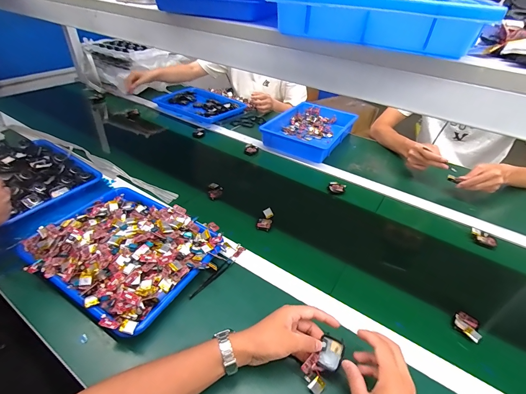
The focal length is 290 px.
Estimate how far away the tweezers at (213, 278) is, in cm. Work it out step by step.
Opposite edges: (190, 299), (231, 260)
True size parallel to the image plane: about 11.3 cm
Apparent size = sqrt((231 - 190)^2 + (299 - 260)^2) = 57 px
Depth = focal length * true size / apparent size = 290 * 11.3 / 57 = 57.5 cm
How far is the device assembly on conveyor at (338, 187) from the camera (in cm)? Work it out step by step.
Opposite edges: (327, 187), (346, 187)
True size parallel to the image plane: about 5.4 cm
Apparent size = 346 - 327 = 19 px
Depth = focal length * true size / apparent size = 290 * 5.4 / 19 = 82.4 cm
